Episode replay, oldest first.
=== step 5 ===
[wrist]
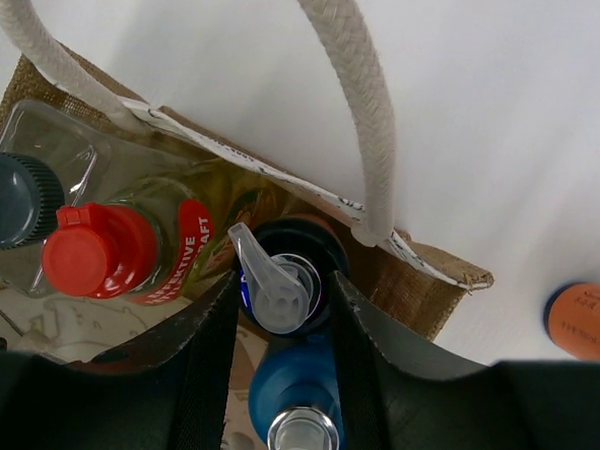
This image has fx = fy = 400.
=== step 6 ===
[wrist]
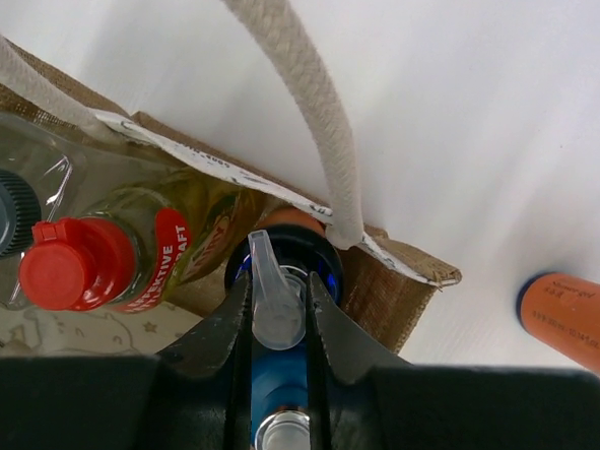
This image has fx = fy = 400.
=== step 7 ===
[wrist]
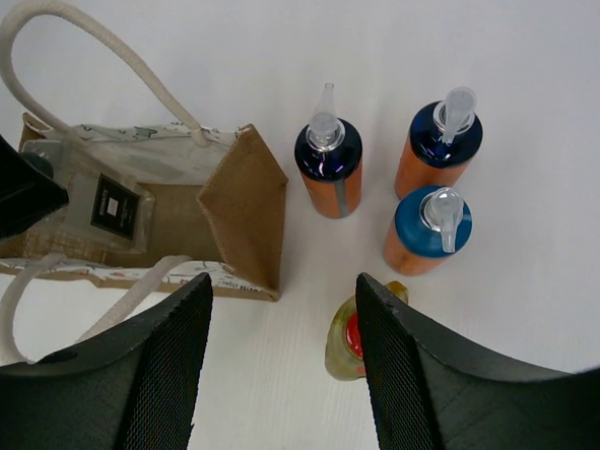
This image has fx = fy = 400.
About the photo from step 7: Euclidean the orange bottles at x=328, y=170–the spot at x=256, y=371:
23.2 centimetres
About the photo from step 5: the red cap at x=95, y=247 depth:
11.0 centimetres
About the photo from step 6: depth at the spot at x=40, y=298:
11.2 centimetres
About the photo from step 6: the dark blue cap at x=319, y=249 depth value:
17.9 centimetres
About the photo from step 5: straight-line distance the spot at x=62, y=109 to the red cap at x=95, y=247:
8.2 centimetres
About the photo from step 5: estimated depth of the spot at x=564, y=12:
29.6 centimetres
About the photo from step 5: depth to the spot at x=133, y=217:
12.7 centimetres
